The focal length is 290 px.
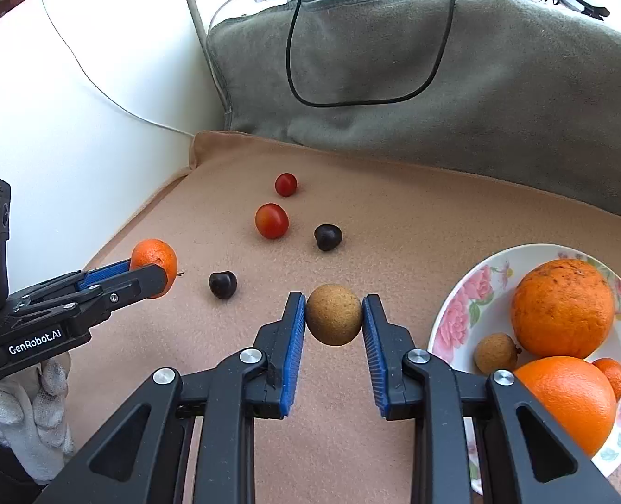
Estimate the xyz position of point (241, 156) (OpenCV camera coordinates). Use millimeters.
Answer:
(-103, -137, 392)

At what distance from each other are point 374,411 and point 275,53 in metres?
0.366

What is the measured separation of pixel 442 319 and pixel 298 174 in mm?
246

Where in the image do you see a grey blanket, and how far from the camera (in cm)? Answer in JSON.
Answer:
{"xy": [467, 90], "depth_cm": 17.9}

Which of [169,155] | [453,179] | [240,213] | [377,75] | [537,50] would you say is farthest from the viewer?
[169,155]

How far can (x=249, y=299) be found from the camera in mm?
237

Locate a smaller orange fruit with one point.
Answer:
[611,375]

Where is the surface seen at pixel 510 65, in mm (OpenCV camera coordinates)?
(150, -139, 141)

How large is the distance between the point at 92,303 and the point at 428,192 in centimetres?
28.6

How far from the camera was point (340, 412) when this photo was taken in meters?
0.159

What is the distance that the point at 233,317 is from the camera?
22.8cm

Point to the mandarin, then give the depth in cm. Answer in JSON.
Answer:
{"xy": [159, 259], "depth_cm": 16.9}

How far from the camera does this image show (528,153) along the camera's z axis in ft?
0.610

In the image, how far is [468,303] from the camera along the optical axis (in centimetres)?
16.0

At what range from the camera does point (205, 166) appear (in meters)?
0.406

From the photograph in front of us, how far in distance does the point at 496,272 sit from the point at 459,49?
18.0 cm

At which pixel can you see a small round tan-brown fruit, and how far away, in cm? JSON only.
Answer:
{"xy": [334, 320], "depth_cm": 11.3}

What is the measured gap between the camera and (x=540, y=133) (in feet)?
0.538

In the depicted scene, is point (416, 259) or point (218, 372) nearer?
point (218, 372)

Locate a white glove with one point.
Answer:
(27, 409)

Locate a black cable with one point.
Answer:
[288, 53]

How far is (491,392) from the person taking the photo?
0.062m

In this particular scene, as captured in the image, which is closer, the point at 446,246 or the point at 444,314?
the point at 444,314
